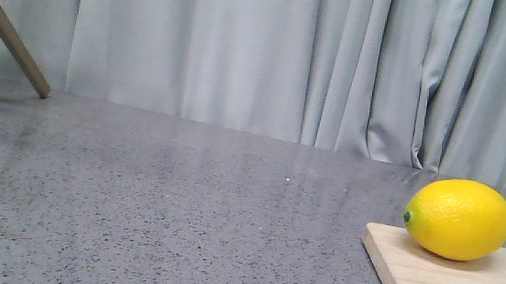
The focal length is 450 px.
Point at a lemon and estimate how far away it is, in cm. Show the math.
Location: (457, 217)
Endpoints: (458, 180), (458, 259)
Size in the image = 259 - 180 = 79 px
Actual size: about 6.3 cm
Depth = focal length * actual size / size in the image = 450 * 6.3 / 79 = 35.9 cm
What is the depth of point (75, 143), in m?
0.51
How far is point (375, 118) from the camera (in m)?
0.72
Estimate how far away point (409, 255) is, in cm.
36.8
